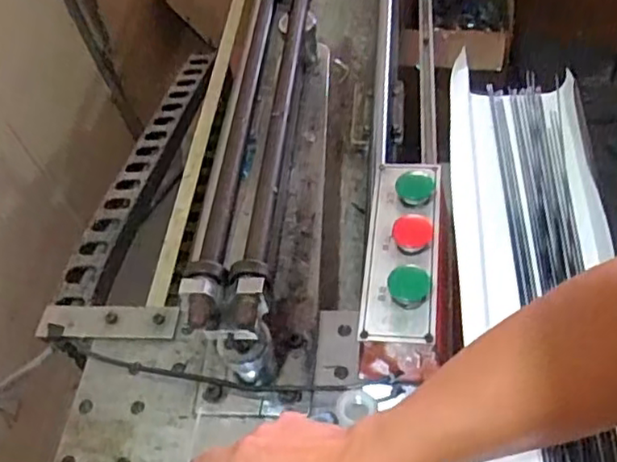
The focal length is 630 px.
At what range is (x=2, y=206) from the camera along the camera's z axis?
4.509ft

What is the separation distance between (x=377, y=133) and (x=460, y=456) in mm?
717

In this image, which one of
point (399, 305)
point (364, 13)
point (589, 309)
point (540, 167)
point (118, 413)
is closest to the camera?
point (589, 309)

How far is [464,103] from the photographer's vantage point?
884 mm

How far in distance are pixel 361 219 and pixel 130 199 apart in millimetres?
340

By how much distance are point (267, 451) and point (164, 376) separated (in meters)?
0.315

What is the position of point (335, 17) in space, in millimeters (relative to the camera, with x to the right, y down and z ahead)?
(51, -405, 1209)

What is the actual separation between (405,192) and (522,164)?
33.8 centimetres

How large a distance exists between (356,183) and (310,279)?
27.1cm

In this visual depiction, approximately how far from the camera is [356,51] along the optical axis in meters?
1.156

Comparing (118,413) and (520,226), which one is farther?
(520,226)

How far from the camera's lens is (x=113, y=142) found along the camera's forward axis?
5.697 feet

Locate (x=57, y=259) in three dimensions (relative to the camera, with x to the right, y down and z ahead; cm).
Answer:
(-58.1, 6.6, 147.7)

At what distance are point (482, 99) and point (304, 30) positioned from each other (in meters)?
0.277

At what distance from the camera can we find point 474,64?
1542 mm

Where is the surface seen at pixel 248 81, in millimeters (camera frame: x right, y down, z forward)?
(-94, -234, 1001)

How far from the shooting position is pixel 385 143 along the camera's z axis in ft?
3.298

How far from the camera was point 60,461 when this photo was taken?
651 millimetres

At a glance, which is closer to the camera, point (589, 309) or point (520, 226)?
point (589, 309)

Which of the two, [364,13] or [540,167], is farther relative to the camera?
[364,13]

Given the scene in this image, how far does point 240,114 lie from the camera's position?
1.042m

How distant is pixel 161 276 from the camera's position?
2.928ft

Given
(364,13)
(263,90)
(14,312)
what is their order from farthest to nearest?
1. (14,312)
2. (364,13)
3. (263,90)
